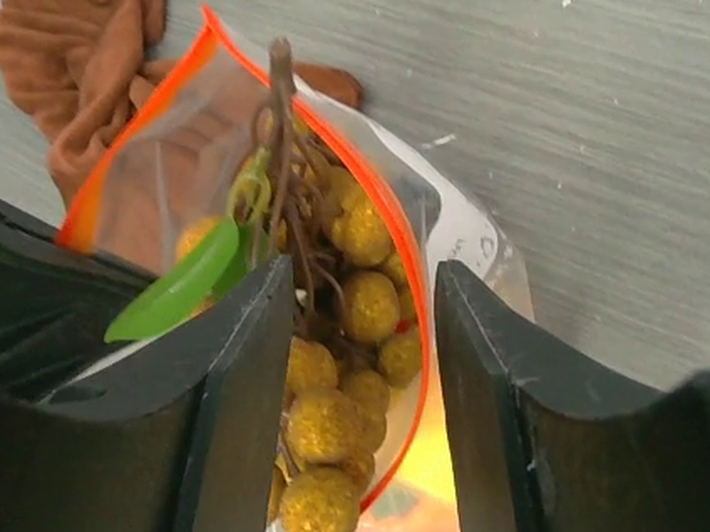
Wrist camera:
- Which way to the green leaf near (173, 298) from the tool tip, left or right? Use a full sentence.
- From the hand's current position, the green leaf near (173, 298) is to the left.
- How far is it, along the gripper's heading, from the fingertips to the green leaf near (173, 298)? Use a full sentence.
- Ignoring sideways offset, the green leaf near (173, 298) is ahead of the fingertips along the approach axis by 0.6 inches.
